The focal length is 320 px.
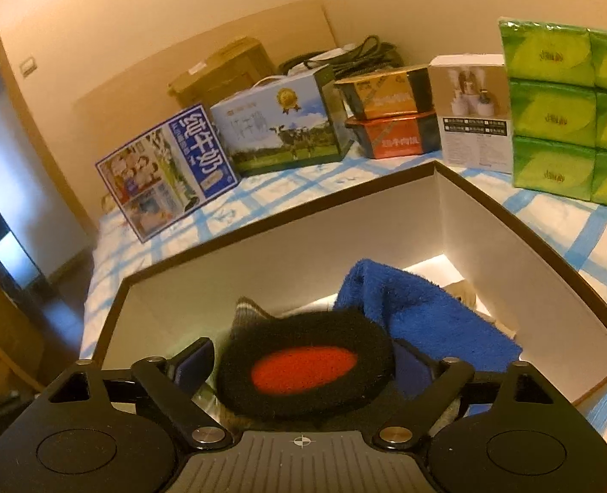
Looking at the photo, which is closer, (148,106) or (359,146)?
(359,146)

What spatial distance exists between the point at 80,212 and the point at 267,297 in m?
1.461

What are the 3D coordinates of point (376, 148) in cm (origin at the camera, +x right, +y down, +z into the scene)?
(14.6, -19.6, 60.9)

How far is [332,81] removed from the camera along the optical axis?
0.648 meters

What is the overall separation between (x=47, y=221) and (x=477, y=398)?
295.9cm

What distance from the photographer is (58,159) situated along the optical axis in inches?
45.37

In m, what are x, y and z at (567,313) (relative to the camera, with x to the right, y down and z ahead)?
(0.162, 0.038, 0.142)

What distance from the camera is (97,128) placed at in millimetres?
1153

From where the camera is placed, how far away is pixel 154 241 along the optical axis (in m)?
0.670

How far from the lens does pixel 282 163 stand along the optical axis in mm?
723

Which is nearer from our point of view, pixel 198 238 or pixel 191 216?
pixel 198 238

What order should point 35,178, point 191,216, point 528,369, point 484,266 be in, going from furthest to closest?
point 35,178 > point 191,216 > point 484,266 > point 528,369

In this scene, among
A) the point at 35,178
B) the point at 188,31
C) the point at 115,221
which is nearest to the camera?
the point at 115,221

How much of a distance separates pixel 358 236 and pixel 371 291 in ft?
0.346

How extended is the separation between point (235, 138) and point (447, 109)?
18.95 inches

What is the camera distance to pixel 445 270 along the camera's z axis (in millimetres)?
325

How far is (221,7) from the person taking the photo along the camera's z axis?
1.191 m

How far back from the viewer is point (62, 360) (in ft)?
4.504

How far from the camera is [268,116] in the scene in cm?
65.9

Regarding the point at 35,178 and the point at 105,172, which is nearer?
the point at 105,172

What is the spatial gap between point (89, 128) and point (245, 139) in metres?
0.974

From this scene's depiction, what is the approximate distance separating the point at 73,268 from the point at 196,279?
280.8cm

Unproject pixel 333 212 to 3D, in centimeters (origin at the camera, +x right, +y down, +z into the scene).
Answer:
(2.8, -3.1, 29.5)
